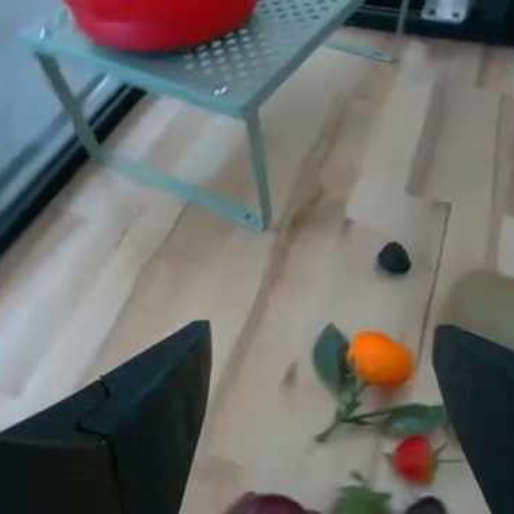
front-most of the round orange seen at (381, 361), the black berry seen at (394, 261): round orange
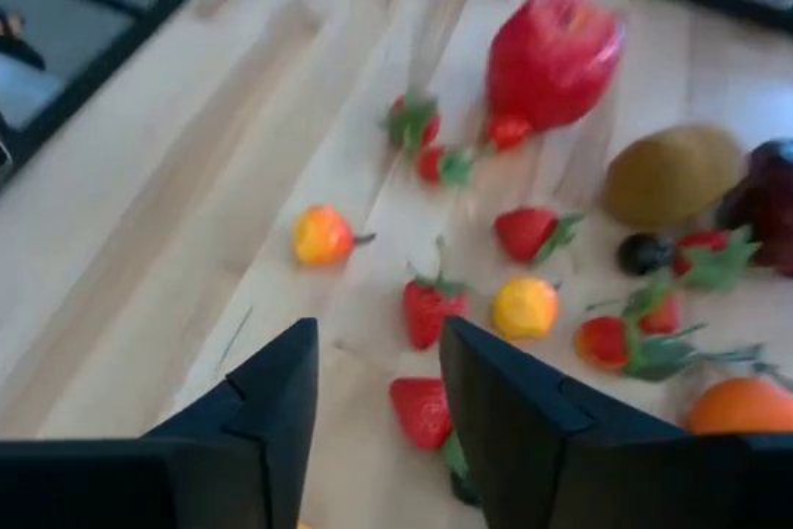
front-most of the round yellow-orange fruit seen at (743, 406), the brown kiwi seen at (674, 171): round yellow-orange fruit
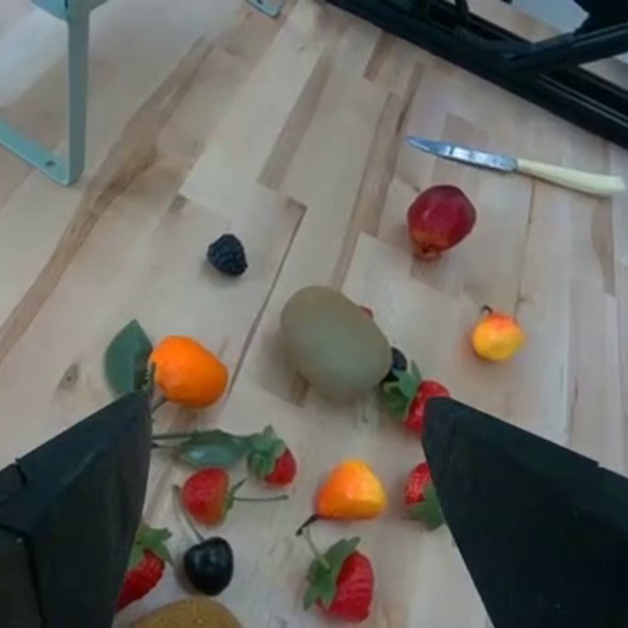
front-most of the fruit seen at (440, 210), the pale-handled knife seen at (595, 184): fruit
